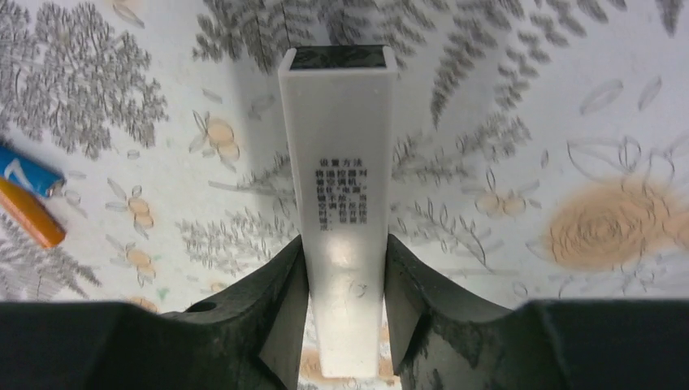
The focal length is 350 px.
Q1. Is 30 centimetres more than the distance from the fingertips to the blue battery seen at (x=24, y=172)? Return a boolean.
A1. true

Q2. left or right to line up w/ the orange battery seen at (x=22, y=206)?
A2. left

